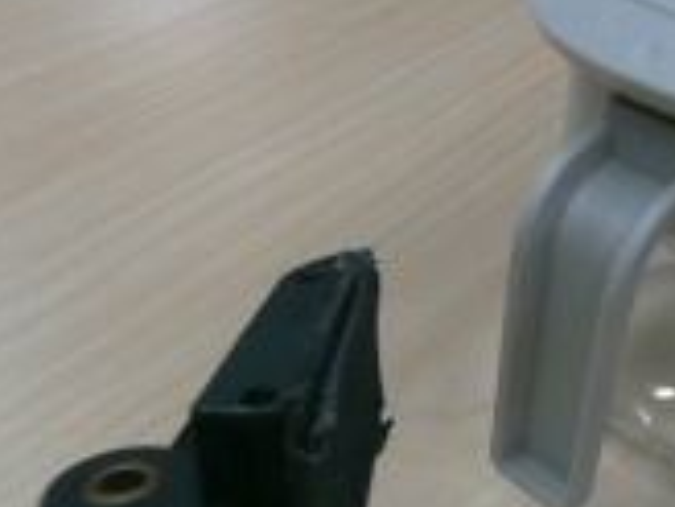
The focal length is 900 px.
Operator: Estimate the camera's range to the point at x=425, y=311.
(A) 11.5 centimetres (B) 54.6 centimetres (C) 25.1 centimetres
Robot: (C) 25.1 centimetres
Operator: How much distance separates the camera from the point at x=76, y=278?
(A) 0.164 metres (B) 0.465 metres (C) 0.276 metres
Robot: (C) 0.276 metres
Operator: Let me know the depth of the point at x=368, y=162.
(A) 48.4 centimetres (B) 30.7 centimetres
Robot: (B) 30.7 centimetres
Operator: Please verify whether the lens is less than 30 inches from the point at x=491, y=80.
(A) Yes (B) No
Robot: (A) Yes
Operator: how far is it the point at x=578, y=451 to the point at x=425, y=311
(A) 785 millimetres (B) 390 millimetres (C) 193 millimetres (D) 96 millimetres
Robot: (D) 96 millimetres
